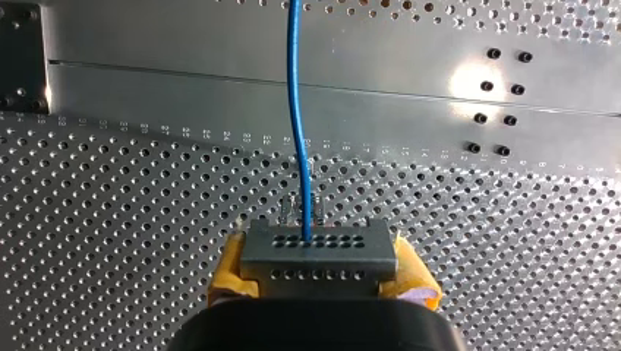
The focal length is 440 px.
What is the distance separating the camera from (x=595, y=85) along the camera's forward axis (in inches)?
16.77

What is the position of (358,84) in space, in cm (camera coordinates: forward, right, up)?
(42.3, 4.4, 10.0)

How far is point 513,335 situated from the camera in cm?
51.2

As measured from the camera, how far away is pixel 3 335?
0.50 meters

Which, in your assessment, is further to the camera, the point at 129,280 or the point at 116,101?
the point at 129,280

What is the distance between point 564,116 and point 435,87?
0.433ft

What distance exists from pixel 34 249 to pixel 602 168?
599 mm

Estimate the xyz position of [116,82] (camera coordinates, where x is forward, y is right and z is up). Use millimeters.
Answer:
(419, -185, 100)

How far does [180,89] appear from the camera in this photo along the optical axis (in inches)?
16.61

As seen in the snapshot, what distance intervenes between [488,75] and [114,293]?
45.0cm

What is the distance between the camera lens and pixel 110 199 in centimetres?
45.4

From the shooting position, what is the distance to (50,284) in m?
0.48

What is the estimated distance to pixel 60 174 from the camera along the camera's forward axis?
1.462ft

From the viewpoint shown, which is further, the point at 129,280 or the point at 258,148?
the point at 129,280

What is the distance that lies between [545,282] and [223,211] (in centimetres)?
36.2

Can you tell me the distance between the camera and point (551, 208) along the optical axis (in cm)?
46.6

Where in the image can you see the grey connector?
(318,253)

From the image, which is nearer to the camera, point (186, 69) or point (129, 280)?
point (186, 69)
